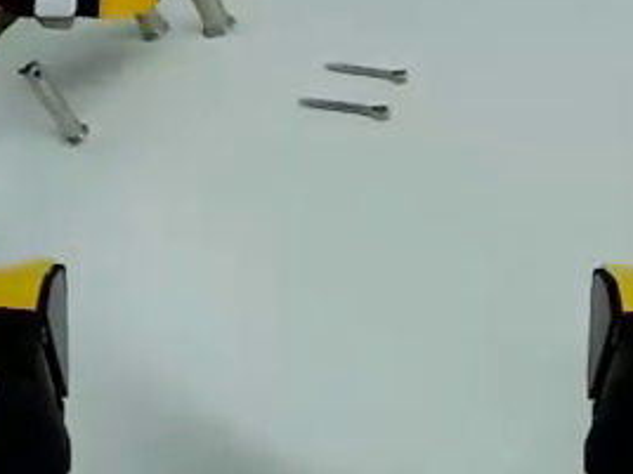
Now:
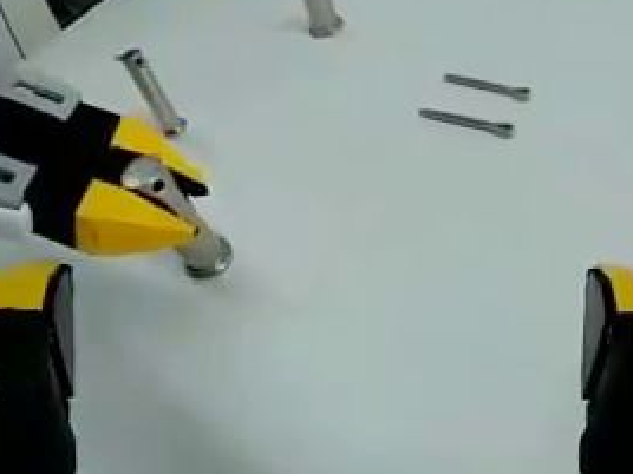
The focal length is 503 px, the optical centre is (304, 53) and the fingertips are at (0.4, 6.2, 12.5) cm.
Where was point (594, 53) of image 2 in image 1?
[478, 33]
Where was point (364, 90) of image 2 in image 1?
[252, 86]
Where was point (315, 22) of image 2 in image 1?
[207, 22]
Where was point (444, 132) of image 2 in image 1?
[322, 120]
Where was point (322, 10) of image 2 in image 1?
[212, 10]
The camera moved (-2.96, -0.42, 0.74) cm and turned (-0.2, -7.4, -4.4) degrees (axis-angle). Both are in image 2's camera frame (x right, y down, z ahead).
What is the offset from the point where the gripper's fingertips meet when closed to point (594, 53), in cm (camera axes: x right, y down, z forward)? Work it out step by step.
In image 1: (478, 33)
Lens distortion: too large to triangulate
Depth ~ 25.5 cm
Right of the camera ~ 16.7 cm
Down from the camera ~ 0.0 cm
Offset = (right, down, depth) - fingertips = (16.7, 0.0, 25.5) - (0.4, 6.2, 12.5) = (16.3, -6.2, 13.0) cm
If I closed now, would that point be between the fingertips? no
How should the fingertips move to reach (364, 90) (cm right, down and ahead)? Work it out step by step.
In image 1: (252, 86)
Lens distortion: small
Without the rotation = (252, 86) rotated by (0.2, 7.4, 4.4) degrees = (315, 82)
Parallax in x = 315 - 364 = -49 px
Pixels from centre = 315 - 304 = 11 px
Depth = (focal length * move right - pixels from centre * move ahead) / parallax = (503 * (-2.96) - 11 * 0.74) / (-49) = (-1488.88 - 8.14) / (-49) = -1497.02 / (-49) = 30.6 cm
Right of the camera = (x - centre x) * depth / focal length = (364 - 304) * 30.6 / 503 = 3.7 cm
Down from the camera = (y - centre y) * depth / focal length = (90 - 53) * 30.6 / 503 = 2.3 cm
Offset = (right, down, depth) - fingertips = (3.7, 2.3, 30.6) - (0.4, 6.2, 12.5) = (3.3, -3.9, 18.1) cm
If I closed now, would that point be between the fingertips? no
